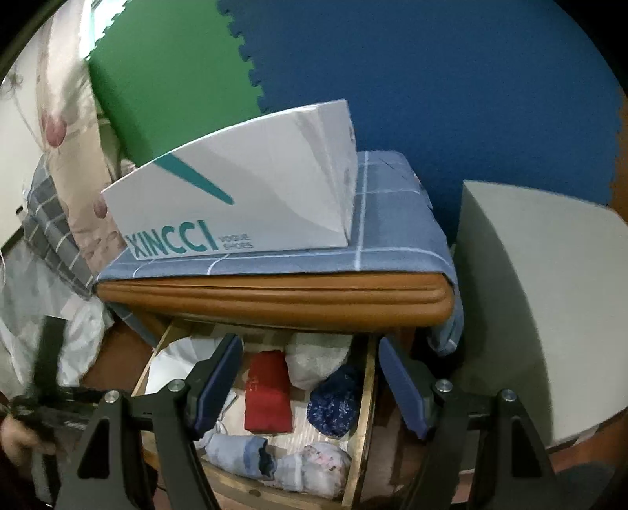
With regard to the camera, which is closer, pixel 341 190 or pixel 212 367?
pixel 212 367

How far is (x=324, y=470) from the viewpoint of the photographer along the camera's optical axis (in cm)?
19.7

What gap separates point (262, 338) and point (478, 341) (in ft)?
1.137

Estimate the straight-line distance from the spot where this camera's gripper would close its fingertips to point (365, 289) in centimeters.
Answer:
5.3

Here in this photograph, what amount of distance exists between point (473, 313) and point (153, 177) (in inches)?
16.91

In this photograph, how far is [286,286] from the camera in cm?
17.6

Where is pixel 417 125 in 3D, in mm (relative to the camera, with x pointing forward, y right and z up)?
(395, 219, 300)

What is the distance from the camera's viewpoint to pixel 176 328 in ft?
1.294

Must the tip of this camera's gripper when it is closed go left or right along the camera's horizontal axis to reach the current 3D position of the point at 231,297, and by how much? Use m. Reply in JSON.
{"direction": "left", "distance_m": 0.065}

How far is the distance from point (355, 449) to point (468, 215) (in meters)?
0.373

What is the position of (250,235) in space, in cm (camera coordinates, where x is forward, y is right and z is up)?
(20.4, -5.2, 3.1)

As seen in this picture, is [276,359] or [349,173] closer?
[349,173]

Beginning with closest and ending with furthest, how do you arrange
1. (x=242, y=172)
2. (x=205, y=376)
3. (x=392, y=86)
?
(x=205, y=376) → (x=242, y=172) → (x=392, y=86)

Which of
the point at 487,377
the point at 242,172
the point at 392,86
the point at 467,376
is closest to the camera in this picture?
the point at 242,172

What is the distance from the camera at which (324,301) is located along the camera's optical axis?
167 millimetres

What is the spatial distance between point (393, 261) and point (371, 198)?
0.408 ft

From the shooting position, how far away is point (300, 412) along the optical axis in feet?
0.974

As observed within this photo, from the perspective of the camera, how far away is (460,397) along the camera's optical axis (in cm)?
6.3

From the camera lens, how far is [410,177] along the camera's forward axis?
29.8cm

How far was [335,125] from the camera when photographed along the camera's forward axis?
183mm

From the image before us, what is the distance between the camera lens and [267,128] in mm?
140

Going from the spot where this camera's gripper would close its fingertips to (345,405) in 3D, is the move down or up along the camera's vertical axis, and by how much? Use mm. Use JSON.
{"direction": "down", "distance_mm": 125}

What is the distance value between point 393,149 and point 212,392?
52.9cm

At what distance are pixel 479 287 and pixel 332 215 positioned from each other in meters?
0.249

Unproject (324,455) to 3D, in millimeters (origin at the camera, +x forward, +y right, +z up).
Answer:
(215, 15, -208)

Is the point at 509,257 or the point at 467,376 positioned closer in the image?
the point at 509,257

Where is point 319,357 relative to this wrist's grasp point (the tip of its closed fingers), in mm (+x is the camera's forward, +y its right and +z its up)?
(168, 10, -74)
